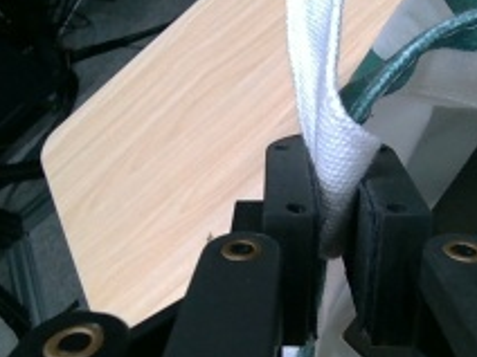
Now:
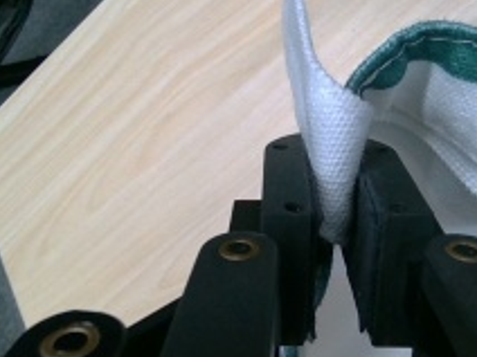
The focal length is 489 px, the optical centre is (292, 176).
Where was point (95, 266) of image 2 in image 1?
[134, 208]
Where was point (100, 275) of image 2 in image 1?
[137, 213]
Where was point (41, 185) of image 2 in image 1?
[97, 161]
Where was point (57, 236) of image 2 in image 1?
[106, 193]
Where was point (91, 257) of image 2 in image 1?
[131, 202]
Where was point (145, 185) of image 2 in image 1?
[175, 148]
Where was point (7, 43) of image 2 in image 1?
hidden
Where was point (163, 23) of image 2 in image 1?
[193, 49]
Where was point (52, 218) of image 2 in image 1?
[104, 182]
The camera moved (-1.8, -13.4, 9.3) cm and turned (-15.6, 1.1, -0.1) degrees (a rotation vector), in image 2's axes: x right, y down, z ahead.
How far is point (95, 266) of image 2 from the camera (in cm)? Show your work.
Same point in image 1: (134, 208)
Lens distortion: small
Without the rotation = (134, 208) rotated by (15.6, -1.1, 0.1) degrees = (120, 73)
Disparity in y = 73 - 266 = -193 px
Pixels from centre = 73 - 176 = -103 px
Depth = (focal length * move down - pixels from centre * move ahead) / disparity = (489 * (-13.4) - (-103) * 9.3) / (-193) = (-6552.6 - (-957.9)) / (-193) = -5594.7 / (-193) = 29.0 cm
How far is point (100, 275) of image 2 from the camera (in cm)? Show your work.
Same point in image 1: (137, 213)
Lens distortion: small
Without the rotation = (137, 213) rotated by (15.6, -1.1, 0.1) degrees = (124, 78)
Disparity in y = 78 - 275 = -197 px
Pixels from centre = 78 - 176 = -98 px
Depth = (focal length * move down - pixels from centre * move ahead) / disparity = (489 * (-13.4) - (-98) * 9.3) / (-197) = (-6552.6 - (-911.4)) / (-197) = -5641.2 / (-197) = 28.6 cm
